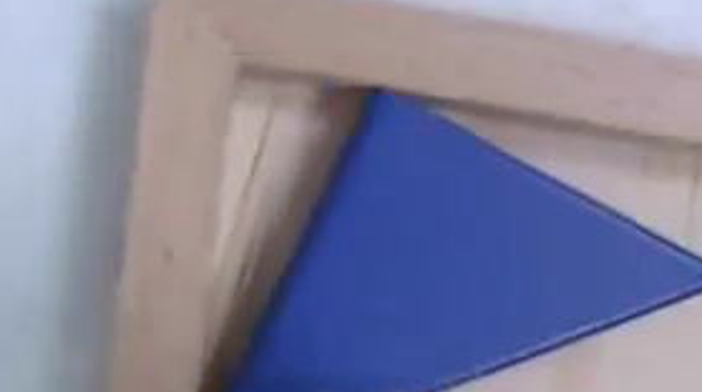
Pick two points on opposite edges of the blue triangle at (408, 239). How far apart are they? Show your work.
Real size ≈ 3.3 cm
Edges: (362, 113), (461, 382)
Apparent size = √((461 − 362)² + (382 − 113)²) = 287 px
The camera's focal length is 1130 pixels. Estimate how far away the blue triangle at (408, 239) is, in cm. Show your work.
Distance = focal length × real size / apparent size = 1130 × 3.3 / 287 = 13.0 cm
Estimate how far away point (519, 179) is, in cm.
13.3
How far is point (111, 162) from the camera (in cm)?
13.1
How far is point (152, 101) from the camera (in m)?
0.128
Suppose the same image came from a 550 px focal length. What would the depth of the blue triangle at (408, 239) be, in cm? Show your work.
Distance = focal length × real size / apparent size = 550 × 3.3 / 287 = 6.3 cm
